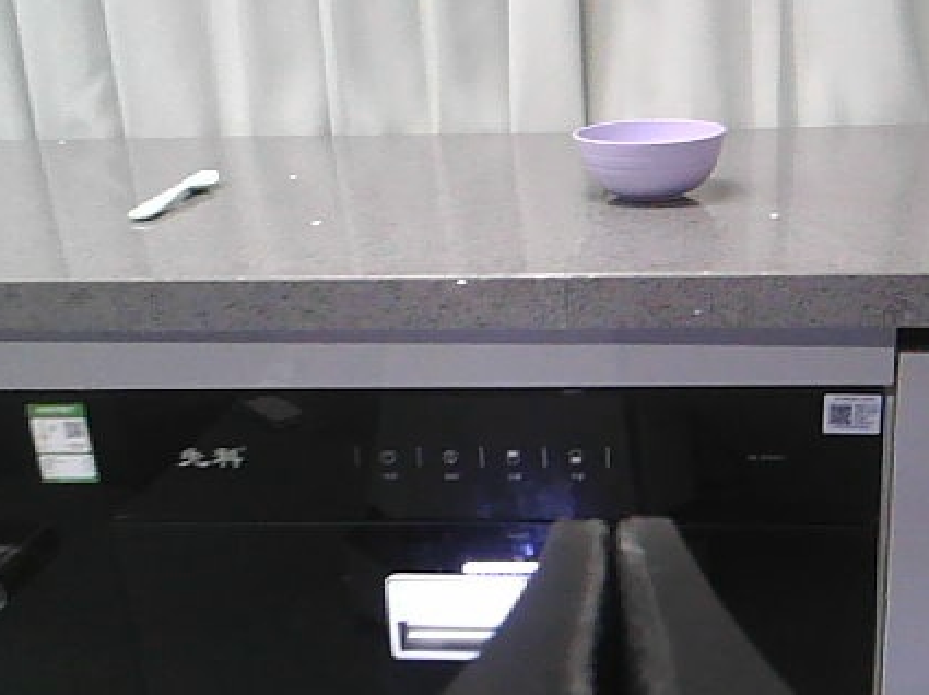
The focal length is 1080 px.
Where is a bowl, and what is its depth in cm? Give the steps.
Pixel: (648, 160)
Edge pixels: (582, 159), (718, 159)
Size in pixels = 718 − 582 = 136 px
Physical size ≈ 11.7 cm
Distance = focal length × physical size ÷ size in pixels = 1080 × 11.7 ÷ 136 = 92.9 cm
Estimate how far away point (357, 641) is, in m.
0.853
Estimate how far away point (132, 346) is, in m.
0.785
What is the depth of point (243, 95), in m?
1.369
